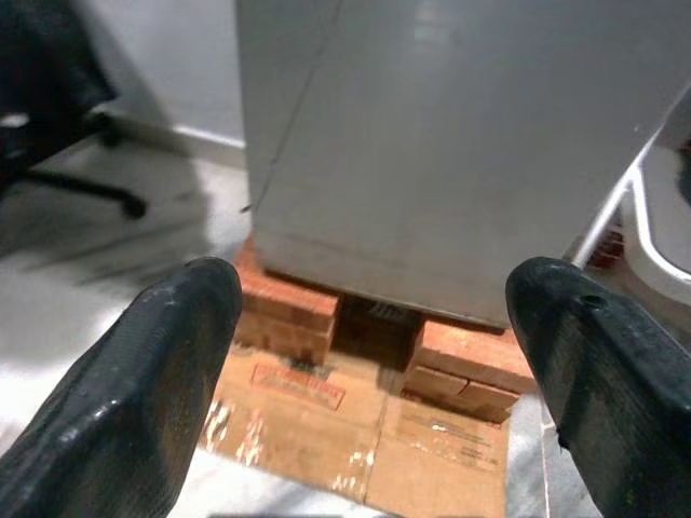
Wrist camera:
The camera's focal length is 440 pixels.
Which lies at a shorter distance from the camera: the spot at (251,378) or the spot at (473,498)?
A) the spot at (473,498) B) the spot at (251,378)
A

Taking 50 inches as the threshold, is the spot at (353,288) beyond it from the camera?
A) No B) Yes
A

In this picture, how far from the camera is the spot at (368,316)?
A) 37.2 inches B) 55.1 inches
A

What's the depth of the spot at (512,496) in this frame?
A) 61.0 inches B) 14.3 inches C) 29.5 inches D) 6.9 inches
C

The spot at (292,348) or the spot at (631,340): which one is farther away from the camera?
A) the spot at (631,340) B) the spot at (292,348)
B

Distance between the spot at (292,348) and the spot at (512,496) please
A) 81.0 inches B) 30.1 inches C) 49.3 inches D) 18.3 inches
D

